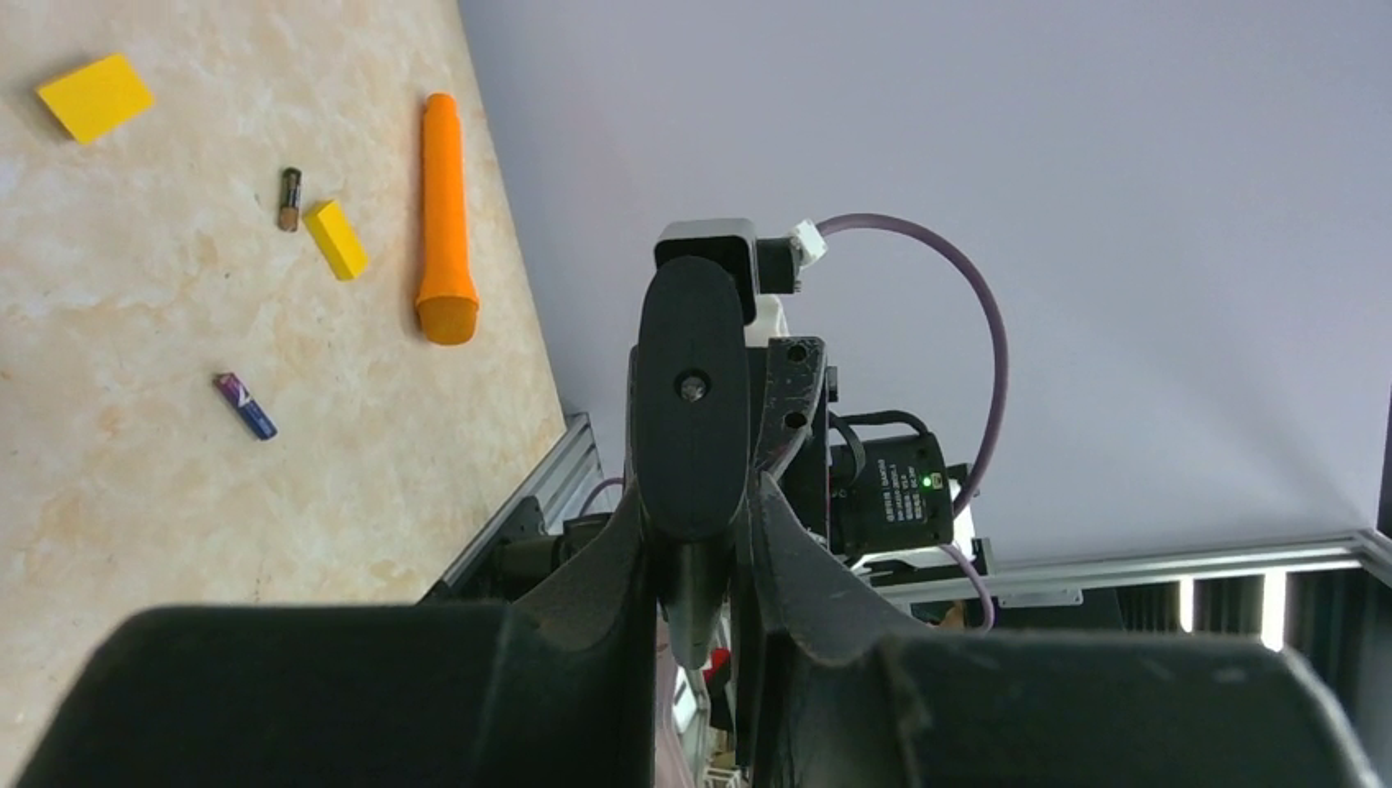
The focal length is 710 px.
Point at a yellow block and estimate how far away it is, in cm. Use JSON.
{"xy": [99, 97], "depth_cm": 32.8}
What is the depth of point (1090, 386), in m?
0.831
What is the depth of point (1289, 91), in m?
0.711
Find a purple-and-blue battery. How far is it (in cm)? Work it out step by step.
Location: (233, 389)
Endpoints: (221, 374), (271, 437)
Size in the image = sqrt((271 - 221)**2 + (437 - 374)**2) = 80 px
Actual size ~ 4.4 cm
Distance from the camera = focal length * actual size / size in the image = 710 * 4.4 / 80 = 39.1 cm
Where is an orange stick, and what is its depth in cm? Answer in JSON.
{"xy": [447, 302], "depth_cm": 57.7}
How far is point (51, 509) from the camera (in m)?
0.299
